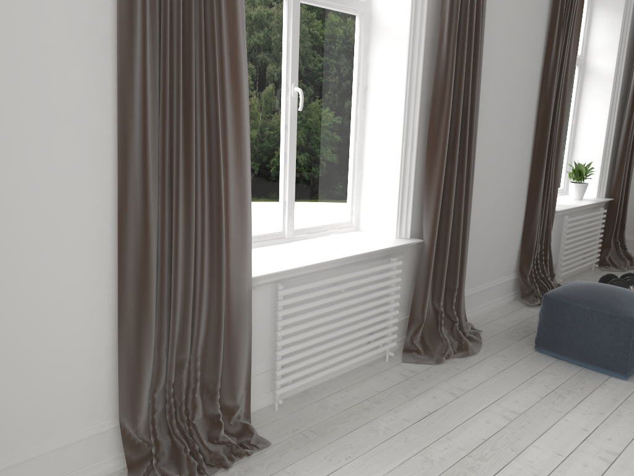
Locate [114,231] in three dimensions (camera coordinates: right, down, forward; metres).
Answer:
(-0.72, -0.02, 1.94)

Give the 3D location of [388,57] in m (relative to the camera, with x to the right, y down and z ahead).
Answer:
(0.40, -1.00, 3.05)

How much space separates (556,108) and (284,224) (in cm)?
245

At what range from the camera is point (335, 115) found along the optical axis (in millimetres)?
3104

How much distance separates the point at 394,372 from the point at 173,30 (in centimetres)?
205

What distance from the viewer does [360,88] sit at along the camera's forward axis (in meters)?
3.17

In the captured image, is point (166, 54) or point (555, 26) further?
point (555, 26)

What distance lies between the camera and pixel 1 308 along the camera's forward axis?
1.73 m

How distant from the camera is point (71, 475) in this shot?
1977 mm

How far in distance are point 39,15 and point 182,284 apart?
98cm

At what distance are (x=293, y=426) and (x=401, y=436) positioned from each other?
0.48 metres

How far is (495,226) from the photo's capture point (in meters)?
3.92

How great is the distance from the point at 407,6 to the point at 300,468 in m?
2.33

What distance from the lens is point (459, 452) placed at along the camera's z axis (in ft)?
7.53

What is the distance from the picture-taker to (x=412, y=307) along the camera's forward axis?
322 cm

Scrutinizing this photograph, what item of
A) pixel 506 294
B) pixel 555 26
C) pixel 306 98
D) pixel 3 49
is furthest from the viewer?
pixel 506 294

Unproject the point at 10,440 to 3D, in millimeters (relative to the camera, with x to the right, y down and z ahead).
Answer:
(-1015, 670, 1820)

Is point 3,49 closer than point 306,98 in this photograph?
Yes

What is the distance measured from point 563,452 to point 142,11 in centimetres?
235

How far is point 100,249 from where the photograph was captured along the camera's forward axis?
1918 millimetres

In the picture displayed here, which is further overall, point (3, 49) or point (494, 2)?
point (494, 2)

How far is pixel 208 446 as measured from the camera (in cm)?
214

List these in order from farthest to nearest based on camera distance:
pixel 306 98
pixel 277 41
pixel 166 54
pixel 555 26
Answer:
1. pixel 555 26
2. pixel 306 98
3. pixel 277 41
4. pixel 166 54
